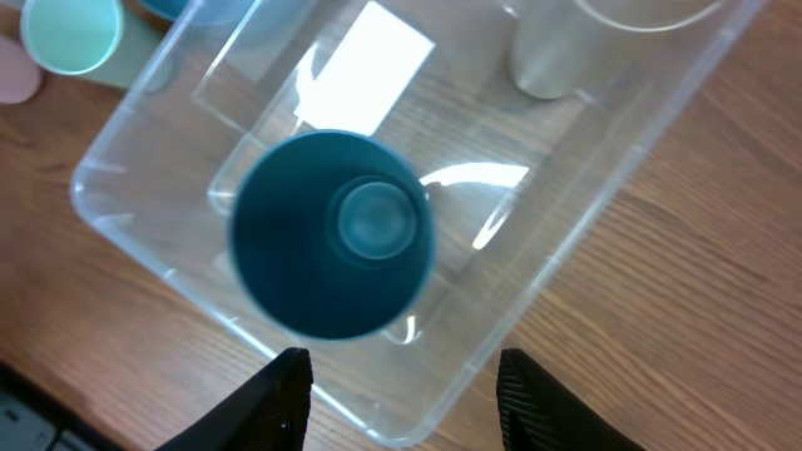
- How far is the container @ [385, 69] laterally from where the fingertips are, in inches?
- Left: 0.5 in.
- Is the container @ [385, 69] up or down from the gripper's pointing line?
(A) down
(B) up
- B
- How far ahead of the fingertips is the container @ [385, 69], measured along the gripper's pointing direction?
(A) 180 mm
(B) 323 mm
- B
